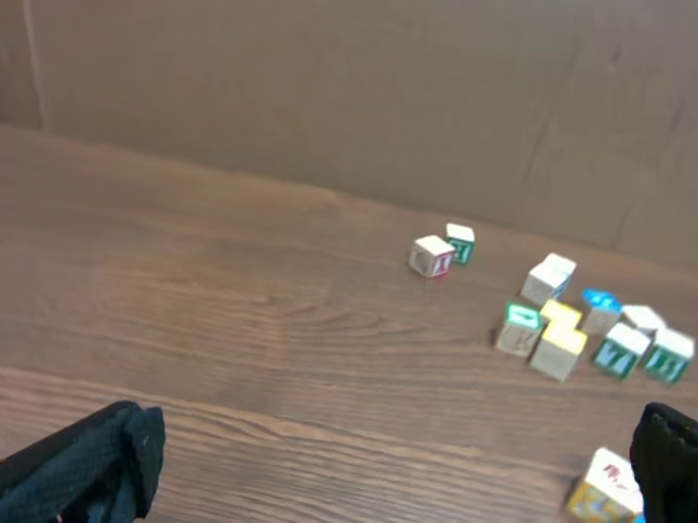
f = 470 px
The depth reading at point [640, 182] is 56 centimetres.
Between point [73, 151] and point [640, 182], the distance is 70 centimetres.
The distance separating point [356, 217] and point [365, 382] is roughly 27 centimetres.
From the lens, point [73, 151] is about 59 centimetres away.
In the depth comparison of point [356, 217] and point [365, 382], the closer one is point [365, 382].
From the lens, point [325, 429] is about 30 centimetres away.
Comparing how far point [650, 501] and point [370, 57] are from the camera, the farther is point [370, 57].
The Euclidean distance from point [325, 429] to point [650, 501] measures 23 centimetres.
